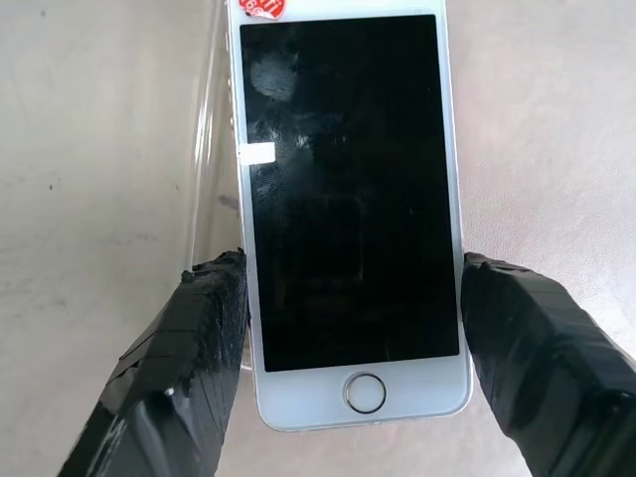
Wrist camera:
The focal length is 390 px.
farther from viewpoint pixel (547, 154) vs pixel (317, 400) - Pixel (547, 154)
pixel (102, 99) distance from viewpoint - 10.5 centimeters
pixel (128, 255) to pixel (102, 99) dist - 4.3 centimeters
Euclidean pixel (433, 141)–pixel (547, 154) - 4.7 centimeters
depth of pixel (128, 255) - 10.7 centimeters
